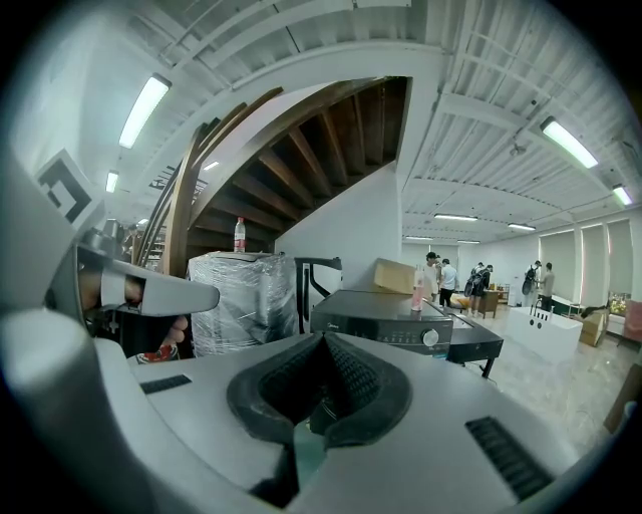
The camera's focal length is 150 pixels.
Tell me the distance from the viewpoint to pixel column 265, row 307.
2.6ft
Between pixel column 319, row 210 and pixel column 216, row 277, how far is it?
5.3ft
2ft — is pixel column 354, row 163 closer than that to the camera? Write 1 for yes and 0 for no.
0
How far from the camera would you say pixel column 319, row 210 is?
6.7ft
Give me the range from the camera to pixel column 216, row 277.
2.4ft
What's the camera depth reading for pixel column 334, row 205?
6.6ft
